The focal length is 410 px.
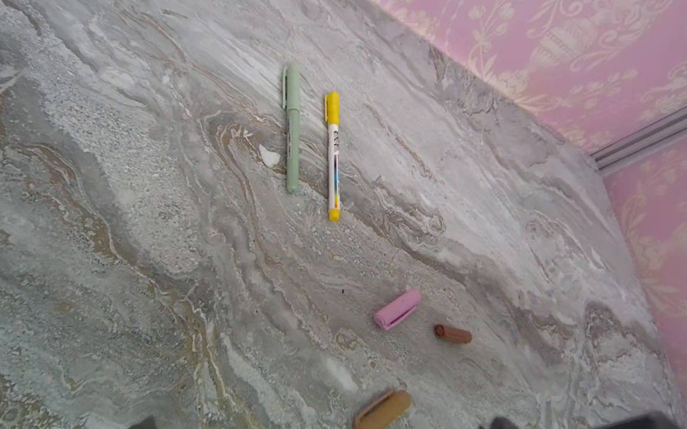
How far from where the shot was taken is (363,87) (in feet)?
1.612

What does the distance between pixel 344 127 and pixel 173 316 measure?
25.6 centimetres

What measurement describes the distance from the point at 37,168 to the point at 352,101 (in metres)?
0.312

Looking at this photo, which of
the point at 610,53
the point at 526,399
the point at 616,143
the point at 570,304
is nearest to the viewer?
the point at 526,399

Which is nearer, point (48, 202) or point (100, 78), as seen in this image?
point (48, 202)

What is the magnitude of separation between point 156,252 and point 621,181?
93.7 centimetres

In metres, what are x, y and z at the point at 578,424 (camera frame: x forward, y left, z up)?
(0.485, -0.262, -0.219)

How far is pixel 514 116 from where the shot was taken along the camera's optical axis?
0.727m

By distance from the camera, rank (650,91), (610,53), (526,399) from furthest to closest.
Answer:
(650,91) → (610,53) → (526,399)

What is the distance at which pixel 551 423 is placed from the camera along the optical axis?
1.488 feet

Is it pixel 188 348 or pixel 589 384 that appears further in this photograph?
pixel 589 384

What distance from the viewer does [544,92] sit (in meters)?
0.776

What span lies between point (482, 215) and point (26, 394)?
0.481m

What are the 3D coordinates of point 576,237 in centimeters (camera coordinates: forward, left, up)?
(67.8, -36.6, -3.3)

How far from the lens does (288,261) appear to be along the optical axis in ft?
1.091

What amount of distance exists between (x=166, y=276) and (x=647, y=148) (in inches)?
36.93

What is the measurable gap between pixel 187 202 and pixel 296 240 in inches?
3.62

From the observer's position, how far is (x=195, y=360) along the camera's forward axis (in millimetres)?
261

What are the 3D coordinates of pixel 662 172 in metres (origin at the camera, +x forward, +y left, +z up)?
(0.837, -0.615, 0.077)

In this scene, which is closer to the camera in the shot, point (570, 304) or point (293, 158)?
point (293, 158)

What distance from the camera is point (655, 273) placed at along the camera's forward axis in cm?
80.0

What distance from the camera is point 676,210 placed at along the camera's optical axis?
802 mm

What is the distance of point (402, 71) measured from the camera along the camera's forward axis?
0.563 m
